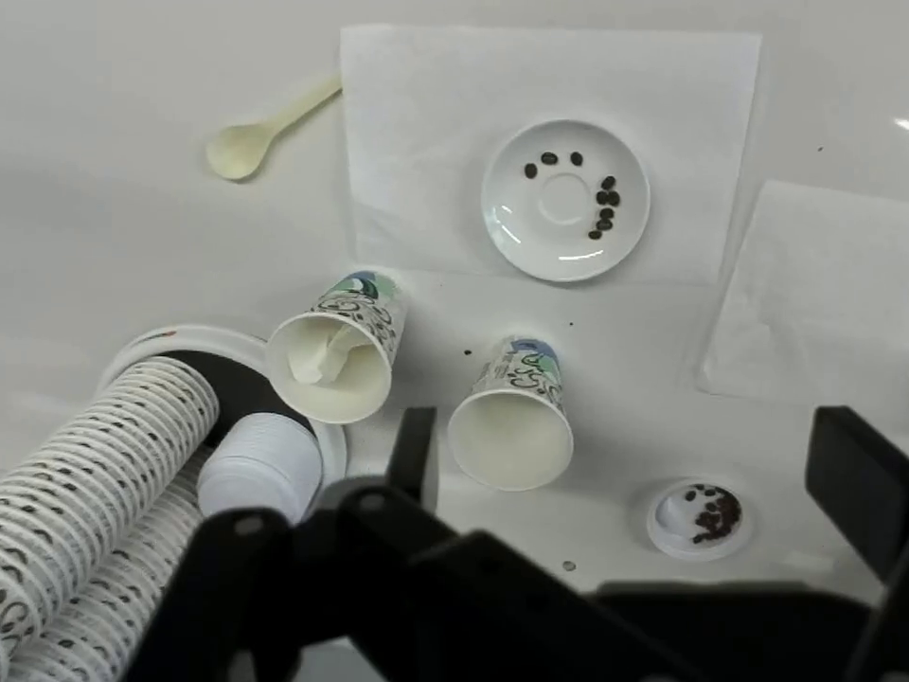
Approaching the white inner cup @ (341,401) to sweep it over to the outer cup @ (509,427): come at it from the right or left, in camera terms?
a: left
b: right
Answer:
a
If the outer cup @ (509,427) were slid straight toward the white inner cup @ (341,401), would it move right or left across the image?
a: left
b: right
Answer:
a
